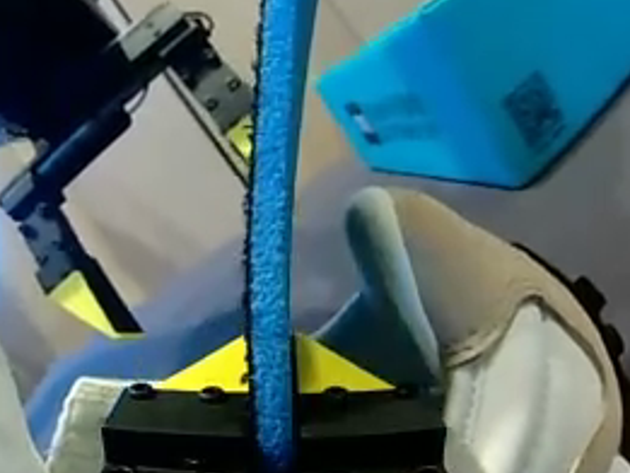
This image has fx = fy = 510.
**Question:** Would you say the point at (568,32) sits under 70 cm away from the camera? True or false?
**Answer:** True

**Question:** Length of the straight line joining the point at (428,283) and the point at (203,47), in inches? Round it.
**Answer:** 6 in

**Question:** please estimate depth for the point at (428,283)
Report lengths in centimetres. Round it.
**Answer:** 10 cm

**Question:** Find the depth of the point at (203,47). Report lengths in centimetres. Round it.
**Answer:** 21 cm

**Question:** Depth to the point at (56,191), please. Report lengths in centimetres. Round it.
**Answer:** 22 cm

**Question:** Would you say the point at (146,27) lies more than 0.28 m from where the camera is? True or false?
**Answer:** False

